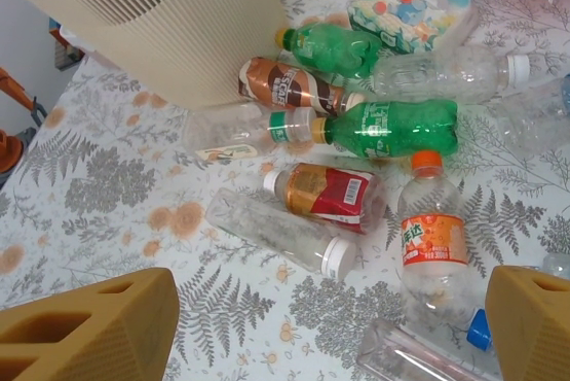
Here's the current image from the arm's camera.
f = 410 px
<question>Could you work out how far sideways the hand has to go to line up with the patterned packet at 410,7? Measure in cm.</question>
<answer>right by 9.7 cm</answer>
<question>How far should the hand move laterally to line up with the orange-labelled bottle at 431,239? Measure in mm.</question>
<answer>right by 88 mm</answer>
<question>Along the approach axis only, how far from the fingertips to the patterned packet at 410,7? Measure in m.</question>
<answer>0.433 m</answer>
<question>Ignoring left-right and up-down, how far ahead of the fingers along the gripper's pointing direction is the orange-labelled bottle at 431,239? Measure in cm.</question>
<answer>20.7 cm</answer>
